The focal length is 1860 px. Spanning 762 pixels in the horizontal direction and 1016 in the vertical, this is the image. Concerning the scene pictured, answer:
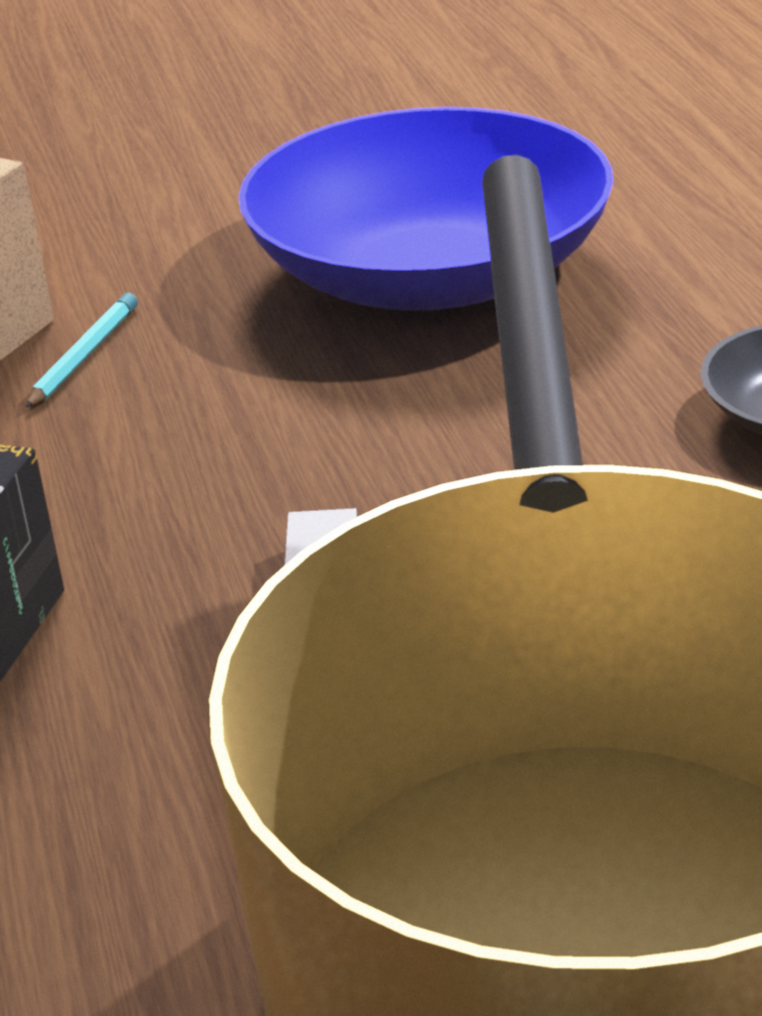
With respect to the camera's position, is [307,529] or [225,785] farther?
[307,529]

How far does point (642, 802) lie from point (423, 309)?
331 mm

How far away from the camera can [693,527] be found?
1.873ft

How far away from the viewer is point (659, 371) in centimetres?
83.6

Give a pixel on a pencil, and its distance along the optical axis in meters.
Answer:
(81, 349), 0.875 meters

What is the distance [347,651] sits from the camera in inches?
22.58

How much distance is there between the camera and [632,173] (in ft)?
3.305

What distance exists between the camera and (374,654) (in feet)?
1.913

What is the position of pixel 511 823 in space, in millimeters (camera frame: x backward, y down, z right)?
(-604, 102, 42)

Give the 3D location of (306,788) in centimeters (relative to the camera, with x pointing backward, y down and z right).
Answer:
(-57.7, 8.7, -2.3)

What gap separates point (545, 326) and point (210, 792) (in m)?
0.194

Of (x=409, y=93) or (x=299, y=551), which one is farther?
(x=409, y=93)

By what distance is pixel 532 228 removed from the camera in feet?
2.164

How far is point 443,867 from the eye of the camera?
1.935 ft

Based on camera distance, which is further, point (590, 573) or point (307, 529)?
point (307, 529)

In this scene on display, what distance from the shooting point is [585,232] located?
34.23 inches

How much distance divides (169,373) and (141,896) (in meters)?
0.330

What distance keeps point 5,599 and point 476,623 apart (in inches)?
7.45
